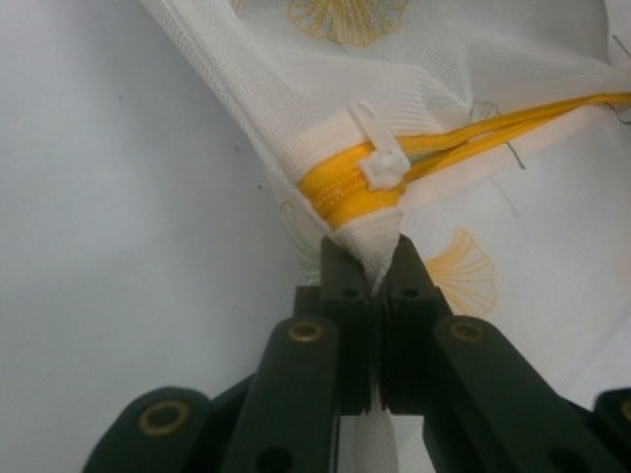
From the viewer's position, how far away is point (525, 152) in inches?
7.16

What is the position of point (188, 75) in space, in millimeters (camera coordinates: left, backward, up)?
(42, -140, 53)

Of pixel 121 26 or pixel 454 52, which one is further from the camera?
pixel 454 52

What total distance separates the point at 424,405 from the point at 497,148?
134 millimetres

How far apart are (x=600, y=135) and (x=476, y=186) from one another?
0.286 feet

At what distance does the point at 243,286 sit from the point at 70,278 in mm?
45

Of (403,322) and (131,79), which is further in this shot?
(131,79)

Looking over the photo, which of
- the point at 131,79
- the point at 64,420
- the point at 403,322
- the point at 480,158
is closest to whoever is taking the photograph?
the point at 403,322

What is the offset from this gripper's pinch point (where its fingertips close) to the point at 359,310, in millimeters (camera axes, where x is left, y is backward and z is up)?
(3, 37, -6)

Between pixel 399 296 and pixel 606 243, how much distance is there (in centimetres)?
15.4

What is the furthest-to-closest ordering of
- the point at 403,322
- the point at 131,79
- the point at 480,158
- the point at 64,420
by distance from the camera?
the point at 480,158 > the point at 131,79 > the point at 64,420 > the point at 403,322

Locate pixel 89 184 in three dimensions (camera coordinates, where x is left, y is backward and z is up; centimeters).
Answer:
(6.3, -11.9, 1.5)

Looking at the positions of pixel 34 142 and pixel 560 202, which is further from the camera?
pixel 560 202

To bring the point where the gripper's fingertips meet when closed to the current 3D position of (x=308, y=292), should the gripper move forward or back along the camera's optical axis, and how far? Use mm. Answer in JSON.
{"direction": "back", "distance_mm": 27}

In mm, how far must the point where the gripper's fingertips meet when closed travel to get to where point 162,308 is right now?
54

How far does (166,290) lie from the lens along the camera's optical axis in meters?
0.118

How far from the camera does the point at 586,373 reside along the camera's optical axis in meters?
0.161

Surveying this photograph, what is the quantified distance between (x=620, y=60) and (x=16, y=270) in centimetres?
29.0

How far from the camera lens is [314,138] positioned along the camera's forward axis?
92 mm

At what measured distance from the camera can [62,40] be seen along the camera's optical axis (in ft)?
0.423

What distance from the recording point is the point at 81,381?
0.104m

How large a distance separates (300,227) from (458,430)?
71mm

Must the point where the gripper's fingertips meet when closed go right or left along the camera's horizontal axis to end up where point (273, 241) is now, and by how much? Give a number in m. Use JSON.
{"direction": "left", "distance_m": 0.024}

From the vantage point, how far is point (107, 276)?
4.47 inches

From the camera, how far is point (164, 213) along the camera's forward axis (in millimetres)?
124

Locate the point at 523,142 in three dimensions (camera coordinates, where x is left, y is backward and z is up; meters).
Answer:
(-0.090, -0.183, 0.041)

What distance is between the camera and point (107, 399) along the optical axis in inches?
4.15
